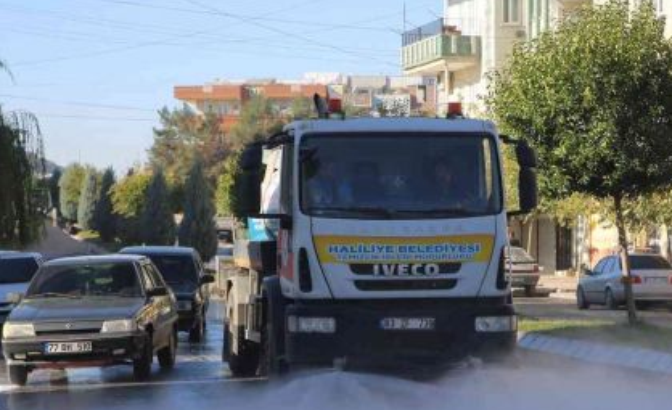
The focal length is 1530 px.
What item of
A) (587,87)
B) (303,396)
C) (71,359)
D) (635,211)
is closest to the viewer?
(303,396)

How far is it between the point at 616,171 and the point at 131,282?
28.3 feet

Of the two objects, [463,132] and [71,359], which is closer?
[463,132]

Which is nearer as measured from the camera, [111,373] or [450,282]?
[450,282]

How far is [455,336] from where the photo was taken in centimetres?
1523

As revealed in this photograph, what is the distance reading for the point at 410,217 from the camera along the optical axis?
49.9 feet

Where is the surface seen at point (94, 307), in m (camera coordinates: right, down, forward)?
(-3.04, 1.30, 19.40)

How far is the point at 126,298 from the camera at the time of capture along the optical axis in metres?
20.3

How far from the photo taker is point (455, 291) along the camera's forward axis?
1533cm

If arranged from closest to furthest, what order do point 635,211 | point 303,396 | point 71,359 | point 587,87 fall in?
point 303,396
point 71,359
point 587,87
point 635,211

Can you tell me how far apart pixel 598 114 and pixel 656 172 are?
1438mm

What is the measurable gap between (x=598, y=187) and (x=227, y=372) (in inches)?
306

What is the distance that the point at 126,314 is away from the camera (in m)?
19.3

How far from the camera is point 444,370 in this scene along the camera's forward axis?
15.6 m

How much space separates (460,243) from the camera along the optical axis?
15.3 meters

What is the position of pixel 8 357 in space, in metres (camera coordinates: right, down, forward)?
(-4.02, 1.88, 19.01)

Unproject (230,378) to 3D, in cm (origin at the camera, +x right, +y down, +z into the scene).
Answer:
(-137, 227, 2000)

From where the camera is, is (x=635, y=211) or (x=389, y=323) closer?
(x=389, y=323)

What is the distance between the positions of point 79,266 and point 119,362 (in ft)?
6.00

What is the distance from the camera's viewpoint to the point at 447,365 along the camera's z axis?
15.4 meters

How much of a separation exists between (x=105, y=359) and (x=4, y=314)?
8.90 metres

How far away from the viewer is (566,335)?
24.3 meters

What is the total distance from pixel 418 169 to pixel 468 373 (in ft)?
7.04
